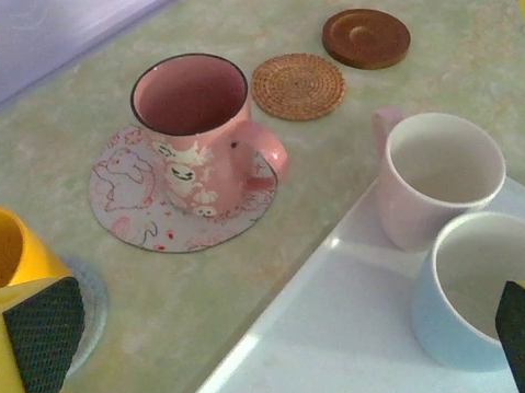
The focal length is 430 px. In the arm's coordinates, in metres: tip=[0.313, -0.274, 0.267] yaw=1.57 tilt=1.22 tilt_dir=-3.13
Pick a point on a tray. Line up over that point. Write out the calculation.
Tray: pixel (332, 339)
Spot straight below the gripper: below the picture
Error right in the picture: about 0.027 m
Error up in the picture: about 0.057 m
Picture right, in the arm's axes = (cos(yaw), sin(yaw)) = (cos(1.57), sin(1.57)) = (0.001, 1.000)
Picture up, in the arm's axes = (-sin(yaw), cos(yaw)) = (-1.000, 0.001)
Move = error right * picture right + error up * picture up = 0.027 * (0.001, 1.000) + 0.057 * (-1.000, 0.001) = (-0.057, 0.027) m
New position = tip + move = (0.313, -0.274) + (-0.057, 0.027) = (0.256, -0.247) m
Distance to move = sqrt((-0.057)^2 + 0.027^2) = 0.063 m
Lined up already (within 0.02 m)? 0.063 >= 0.02, so no
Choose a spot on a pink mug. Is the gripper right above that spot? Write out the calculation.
Pink mug: pixel (191, 101)
Spot straight below the gripper: below the picture
Error right in the picture: about -0.088 m
Error up in the picture: about 0.223 m
Picture right, in the arm's axes = (cos(yaw), sin(yaw)) = (cos(1.57), sin(1.57)) = (0.001, 1.000)
Picture up, in the arm's axes = (-sin(yaw), cos(yaw)) = (-1.000, 0.001)
Move = error right * picture right + error up * picture up = -0.088 * (0.001, 1.000) + 0.223 * (-1.000, 0.001) = (-0.223, -0.088) m
New position = tip + move = (0.313, -0.274) + (-0.223, -0.088) = (0.090, -0.362) m
Distance to move = sqrt((-0.223)^2 + (-0.088)^2) = 0.240 m
Lined up (within 0.02 m)? 0.240 >= 0.02, so no
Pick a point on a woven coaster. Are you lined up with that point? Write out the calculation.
Woven coaster: pixel (298, 88)
Spot straight below the gripper: below the picture
Error right in the picture: about 0.004 m
Error up in the picture: about 0.324 m
Picture right, in the arm's axes = (cos(yaw), sin(yaw)) = (cos(1.57), sin(1.57)) = (0.001, 1.000)
Picture up, in the arm's axes = (-sin(yaw), cos(yaw)) = (-1.000, 0.001)
Move = error right * picture right + error up * picture up = 0.004 * (0.001, 1.000) + 0.324 * (-1.000, 0.001) = (-0.324, 0.004) m
New position = tip + move = (0.313, -0.274) + (-0.324, 0.004) = (-0.011, -0.270) m
Distance to move = sqrt((-0.324)^2 + 0.004^2) = 0.324 m
Lined up (within 0.02 m)? 0.324 >= 0.02, so no
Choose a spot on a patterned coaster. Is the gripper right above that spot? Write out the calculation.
Patterned coaster: pixel (130, 205)
Spot straight below the gripper: below the picture
Error right in the picture: about -0.151 m
Error up in the picture: about 0.171 m
Picture right, in the arm's axes = (cos(yaw), sin(yaw)) = (cos(1.57), sin(1.57)) = (0.001, 1.000)
Picture up, in the arm's axes = (-sin(yaw), cos(yaw)) = (-1.000, 0.001)
Move = error right * picture right + error up * picture up = -0.151 * (0.001, 1.000) + 0.171 * (-1.000, 0.001) = (-0.171, -0.151) m
New position = tip + move = (0.313, -0.274) + (-0.171, -0.151) = (0.142, -0.425) m
Distance to move = sqrt((-0.171)^2 + (-0.151)^2) = 0.228 m
Lined up (within 0.02 m)? 0.228 >= 0.02, so no
